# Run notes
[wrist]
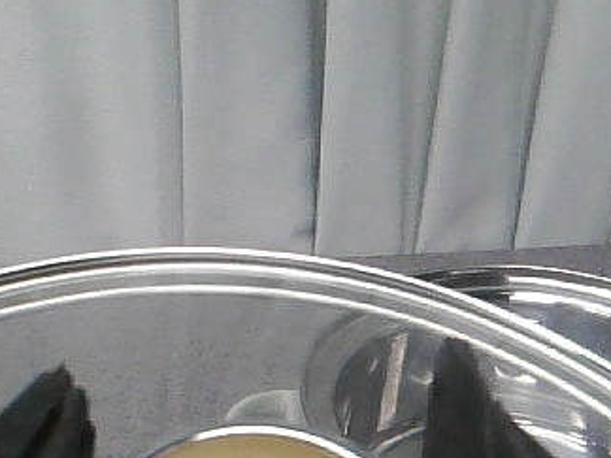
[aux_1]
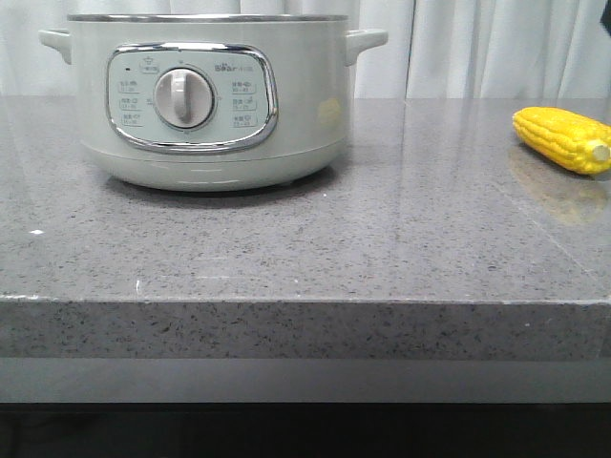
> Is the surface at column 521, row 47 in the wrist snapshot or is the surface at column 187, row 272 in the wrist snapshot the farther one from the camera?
The surface at column 521, row 47 in the wrist snapshot
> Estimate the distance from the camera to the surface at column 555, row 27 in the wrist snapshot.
0.781 meters
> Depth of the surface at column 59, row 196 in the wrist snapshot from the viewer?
0.762 meters
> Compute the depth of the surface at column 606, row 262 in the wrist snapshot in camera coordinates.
0.843 meters
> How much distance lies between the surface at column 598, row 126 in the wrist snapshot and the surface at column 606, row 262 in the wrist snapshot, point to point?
0.122 meters
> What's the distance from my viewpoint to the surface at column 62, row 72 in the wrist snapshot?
0.716 meters
